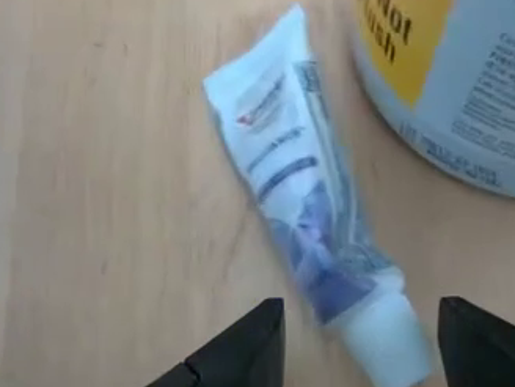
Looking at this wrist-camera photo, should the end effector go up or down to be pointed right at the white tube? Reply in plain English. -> The gripper should go up.
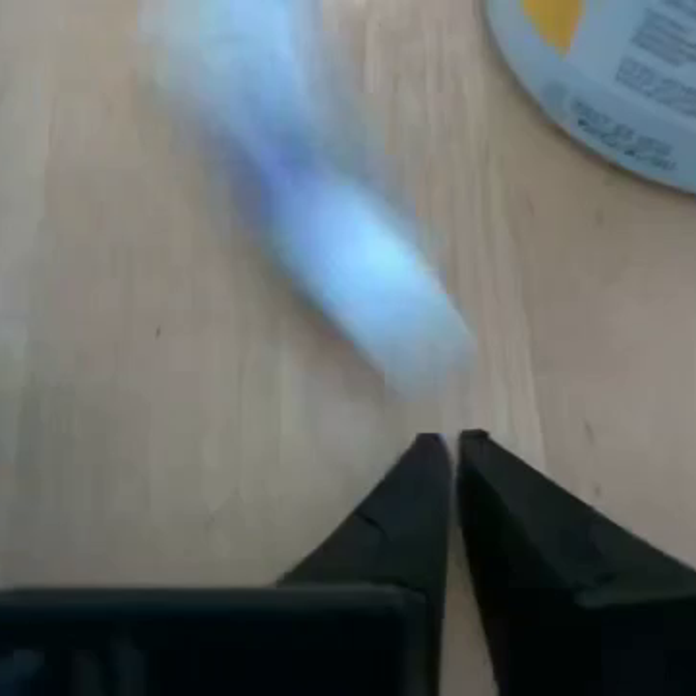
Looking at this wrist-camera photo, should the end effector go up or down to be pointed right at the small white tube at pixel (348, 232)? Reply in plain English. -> The gripper should go up.
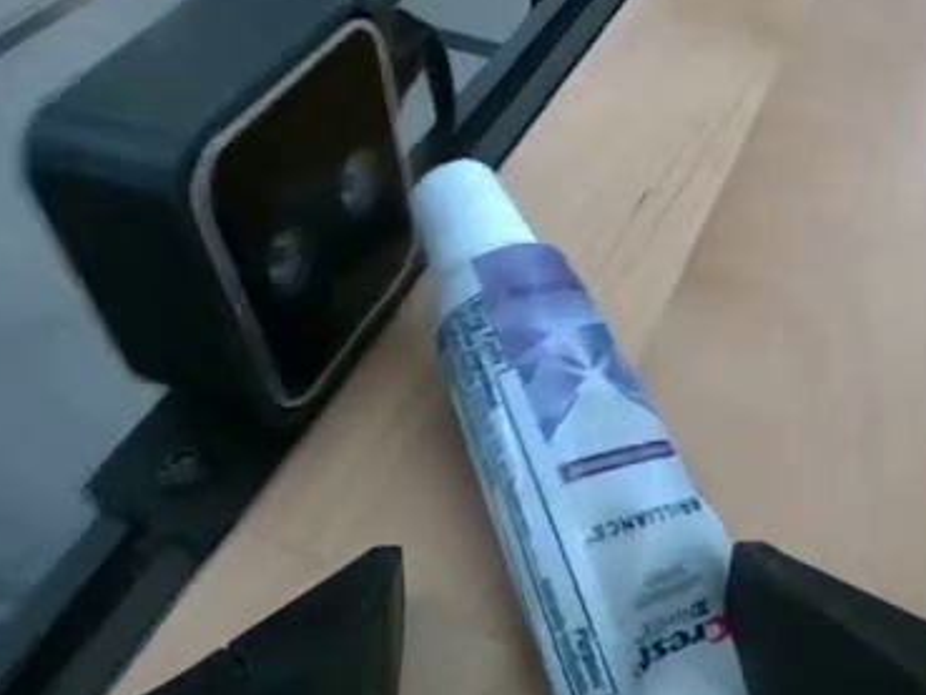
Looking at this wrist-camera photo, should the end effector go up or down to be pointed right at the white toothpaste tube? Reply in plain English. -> The gripper should go up.
